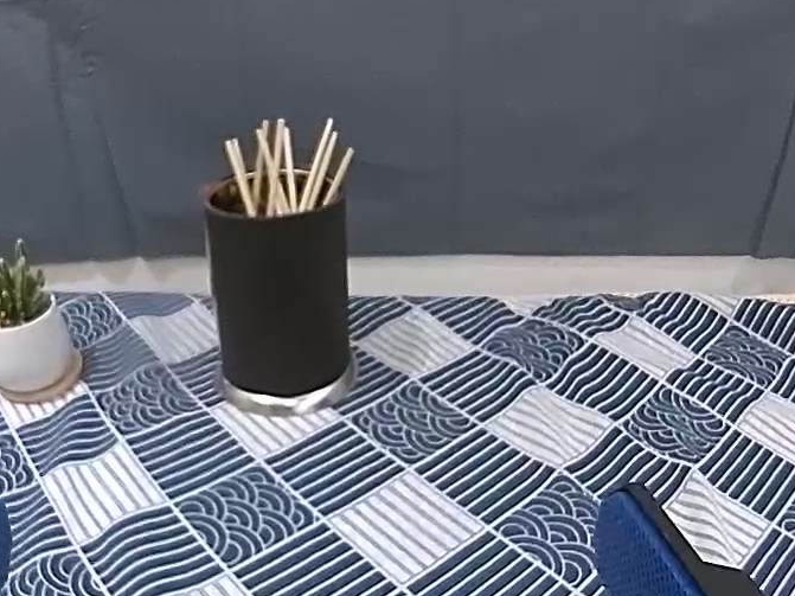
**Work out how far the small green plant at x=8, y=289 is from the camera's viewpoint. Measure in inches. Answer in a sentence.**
The camera sees the small green plant at x=8, y=289 at a depth of 22.4 in.

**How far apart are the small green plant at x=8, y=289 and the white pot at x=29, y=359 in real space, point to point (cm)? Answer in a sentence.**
The Euclidean distance from the small green plant at x=8, y=289 to the white pot at x=29, y=359 measures 6.0 cm.

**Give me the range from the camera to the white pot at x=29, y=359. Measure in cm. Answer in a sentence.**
The white pot at x=29, y=359 has a depth from the camera of 57.2 cm.

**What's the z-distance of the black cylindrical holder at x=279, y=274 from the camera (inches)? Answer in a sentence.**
The estimated depth of the black cylindrical holder at x=279, y=274 from the camera is 20.2 in.

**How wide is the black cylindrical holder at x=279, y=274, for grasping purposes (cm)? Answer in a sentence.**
A gripper closing on the black cylindrical holder at x=279, y=274 needs an opening of about 10.0 cm.

